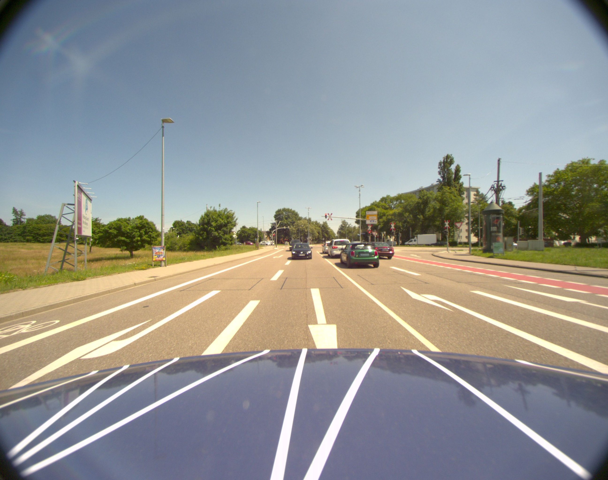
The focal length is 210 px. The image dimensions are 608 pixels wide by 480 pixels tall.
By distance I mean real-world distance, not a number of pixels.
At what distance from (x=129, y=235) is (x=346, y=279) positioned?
37.0m

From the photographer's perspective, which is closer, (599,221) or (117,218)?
(117,218)

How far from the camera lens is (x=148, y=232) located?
35.8m

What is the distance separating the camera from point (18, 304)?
553 centimetres

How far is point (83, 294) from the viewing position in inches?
260

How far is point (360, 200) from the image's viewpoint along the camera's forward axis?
1950 inches

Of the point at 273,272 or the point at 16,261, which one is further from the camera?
the point at 16,261

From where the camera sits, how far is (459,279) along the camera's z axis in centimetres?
887

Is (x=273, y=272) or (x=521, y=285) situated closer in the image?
(x=521, y=285)

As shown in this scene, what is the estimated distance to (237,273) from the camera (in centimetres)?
1148

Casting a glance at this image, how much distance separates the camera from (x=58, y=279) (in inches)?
321

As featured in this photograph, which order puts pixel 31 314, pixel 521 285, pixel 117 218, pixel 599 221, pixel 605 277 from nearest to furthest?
pixel 31 314 < pixel 521 285 < pixel 605 277 < pixel 117 218 < pixel 599 221

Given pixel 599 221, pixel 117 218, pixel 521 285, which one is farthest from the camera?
pixel 599 221

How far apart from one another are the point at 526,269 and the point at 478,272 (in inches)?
172

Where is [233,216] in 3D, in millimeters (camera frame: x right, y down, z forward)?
(-16967, -6161, 50644)

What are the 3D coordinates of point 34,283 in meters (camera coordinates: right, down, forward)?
(-9.67, 1.49, 7.64)

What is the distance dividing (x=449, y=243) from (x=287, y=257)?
46596 millimetres

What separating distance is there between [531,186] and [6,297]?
8241 centimetres

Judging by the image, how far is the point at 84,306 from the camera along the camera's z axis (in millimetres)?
5847

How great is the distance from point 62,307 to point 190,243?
51801 millimetres

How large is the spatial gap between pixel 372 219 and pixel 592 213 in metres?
50.2

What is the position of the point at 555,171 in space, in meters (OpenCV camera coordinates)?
(56.57, -16.07, 48.30)

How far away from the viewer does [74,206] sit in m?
16.7
